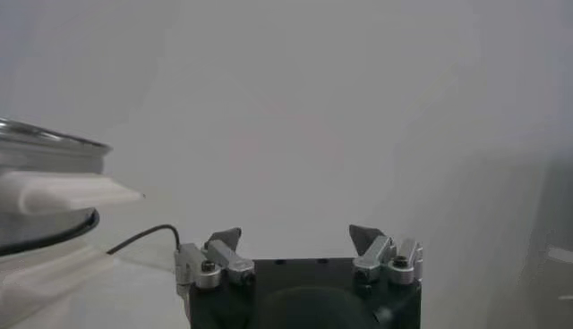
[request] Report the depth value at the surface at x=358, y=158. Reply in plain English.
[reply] The surface at x=358, y=158 appears at a camera distance of 547 mm.
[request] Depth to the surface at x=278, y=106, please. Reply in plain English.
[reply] The distance from the camera to the surface at x=278, y=106 is 552 mm.
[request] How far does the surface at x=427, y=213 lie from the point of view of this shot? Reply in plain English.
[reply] The surface at x=427, y=213 sits 546 mm from the camera.
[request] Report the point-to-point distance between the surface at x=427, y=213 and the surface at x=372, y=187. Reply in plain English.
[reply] The straight-line distance between the surface at x=427, y=213 and the surface at x=372, y=187 is 115 mm.
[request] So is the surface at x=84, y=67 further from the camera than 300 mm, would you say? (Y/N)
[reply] Y
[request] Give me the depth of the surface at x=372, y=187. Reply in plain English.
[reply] The camera is separated from the surface at x=372, y=187 by 546 mm.
